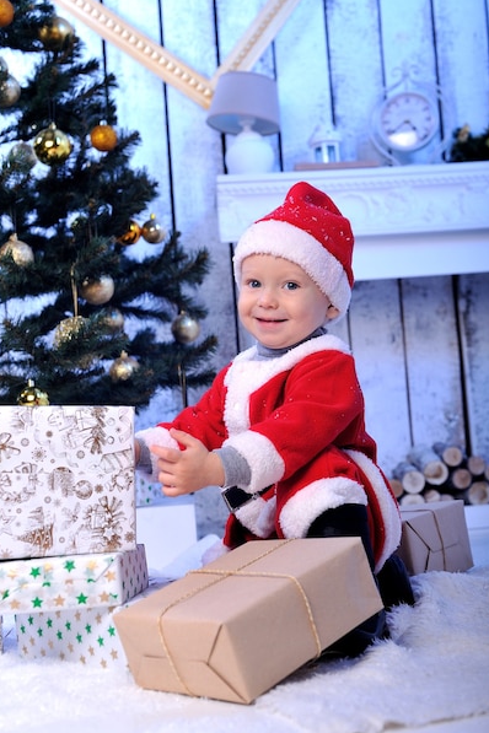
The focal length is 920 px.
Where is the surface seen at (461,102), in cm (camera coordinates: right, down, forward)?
(70, -86, 298)

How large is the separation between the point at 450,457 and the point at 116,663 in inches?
68.8

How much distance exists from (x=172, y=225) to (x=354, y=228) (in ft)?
2.11

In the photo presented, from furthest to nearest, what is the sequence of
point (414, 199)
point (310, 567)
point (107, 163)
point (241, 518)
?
point (414, 199) > point (107, 163) > point (241, 518) > point (310, 567)

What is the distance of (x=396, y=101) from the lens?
286 centimetres

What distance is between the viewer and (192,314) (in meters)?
2.47

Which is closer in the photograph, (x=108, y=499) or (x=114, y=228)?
(x=108, y=499)

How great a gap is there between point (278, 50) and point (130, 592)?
221cm

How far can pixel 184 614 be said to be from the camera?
986mm

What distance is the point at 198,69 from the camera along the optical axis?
295 cm

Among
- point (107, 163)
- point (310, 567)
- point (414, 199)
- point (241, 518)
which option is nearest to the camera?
point (310, 567)

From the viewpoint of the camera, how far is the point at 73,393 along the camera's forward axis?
206 cm

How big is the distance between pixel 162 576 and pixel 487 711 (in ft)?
2.00

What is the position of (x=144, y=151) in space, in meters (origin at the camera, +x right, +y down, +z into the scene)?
(-0.32, -0.68, 2.92)

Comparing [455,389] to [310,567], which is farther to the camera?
[455,389]

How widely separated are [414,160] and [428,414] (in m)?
0.81

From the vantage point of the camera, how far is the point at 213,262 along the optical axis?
8.92 feet

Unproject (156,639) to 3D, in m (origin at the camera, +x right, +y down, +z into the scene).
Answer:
(-0.10, 0.30, 1.01)

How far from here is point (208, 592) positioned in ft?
3.43

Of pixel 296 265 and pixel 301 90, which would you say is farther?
pixel 301 90

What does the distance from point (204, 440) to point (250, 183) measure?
129cm

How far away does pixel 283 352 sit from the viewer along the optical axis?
140 centimetres

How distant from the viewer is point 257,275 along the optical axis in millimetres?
1390
